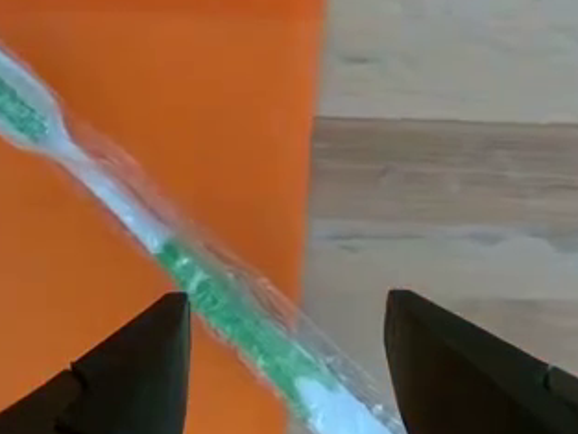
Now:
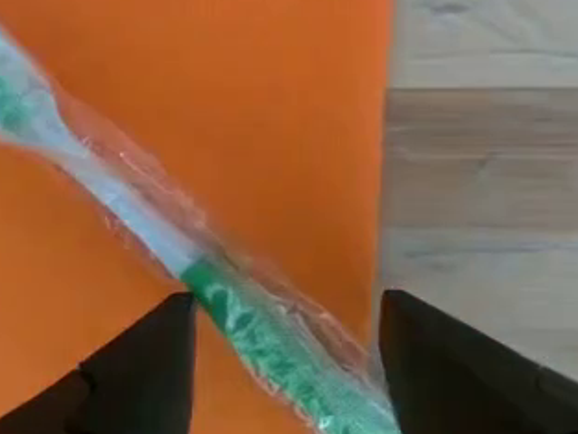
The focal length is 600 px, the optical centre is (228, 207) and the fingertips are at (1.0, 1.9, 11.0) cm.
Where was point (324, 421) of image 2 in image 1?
[261, 361]
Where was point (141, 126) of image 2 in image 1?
[126, 137]
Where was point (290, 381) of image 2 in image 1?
[236, 331]
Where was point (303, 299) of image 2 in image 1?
[247, 267]
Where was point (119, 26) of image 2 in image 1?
[115, 64]
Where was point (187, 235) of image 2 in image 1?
[161, 220]
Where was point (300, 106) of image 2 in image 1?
[249, 127]
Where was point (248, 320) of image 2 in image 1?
[206, 286]
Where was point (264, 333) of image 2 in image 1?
[218, 295]
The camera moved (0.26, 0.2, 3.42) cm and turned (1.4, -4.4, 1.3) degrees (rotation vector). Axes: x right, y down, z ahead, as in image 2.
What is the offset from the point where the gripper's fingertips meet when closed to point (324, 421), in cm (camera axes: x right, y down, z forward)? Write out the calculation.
In image 1: (261, 361)
Lens distortion: small
Corrected for the turn = (261, 361) rotated by (-1.4, 4.4, -1.3) degrees = (312, 377)
Disparity in y = 377 - 421 = -44 px
Pixels from centre = 377 - 207 = 170 px
Depth = (focal length * move down - pixels from centre * move ahead) / disparity = (600 * 0.2 - 170 * 3.42) / (-44) = (120 - 581.4) / (-44) = -461.4 / (-44) = 10.5 cm
Right of the camera = (x - centre x) * depth / focal length = (324 - 228) * 10.5 / 600 = 1.7 cm
Down from the camera = (y - centre y) * depth / focal length = (421 - 207) * 10.5 / 600 = 3.7 cm
Offset = (right, down, depth) - fingertips = (1.7, 3.7, 10.5) - (1.0, 1.9, 11.0) = (0.7, 1.8, -0.5) cm
Is that point where the fingertips would close? maybe
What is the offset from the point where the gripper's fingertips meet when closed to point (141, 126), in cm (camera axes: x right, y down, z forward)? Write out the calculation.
In image 1: (126, 137)
Lens distortion: small
Corrected for the turn = (126, 137) rotated by (-1.4, 4.4, -1.3) degrees = (172, 154)
Disparity in x = 172 - 141 = 31 px
Pixels from centre = 172 - 228 = -56 px
Depth = (focal length * move right - pixels from centre * move ahead) / disparity = (600 * 0.26 - (-56) * 3.42) / 31 = (156 - (-191.52)) / 31 = 347.52 / 31 = 11.2 cm
Right of the camera = (x - centre x) * depth / focal length = (141 - 228) * 11.2 / 600 = -1.6 cm
Down from the camera = (y - centre y) * depth / focal length = (126 - 207) * 11.2 / 600 = -1.5 cm
Offset = (right, down, depth) - fingertips = (-1.6, -1.5, 11.2) - (1.0, 1.9, 11.0) = (-2.6, -3.4, 0.2) cm
Is that point where the fingertips would close? no
